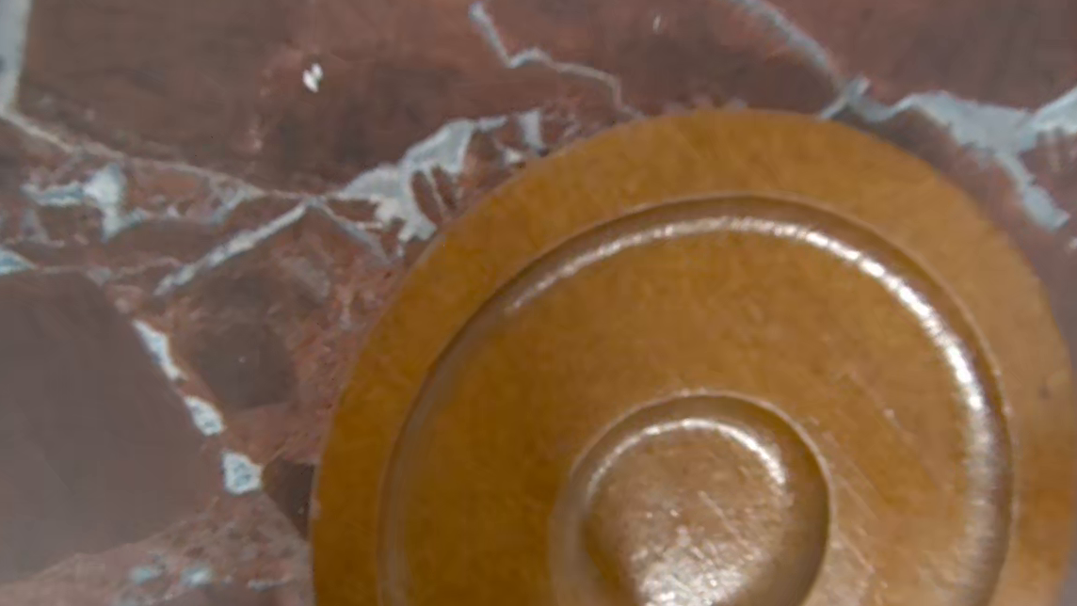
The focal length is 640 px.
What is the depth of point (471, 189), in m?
0.09
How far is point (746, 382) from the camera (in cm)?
8.7
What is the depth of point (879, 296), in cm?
8.5
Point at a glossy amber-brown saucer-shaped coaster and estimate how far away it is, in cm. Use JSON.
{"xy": [701, 446], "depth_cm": 9.0}
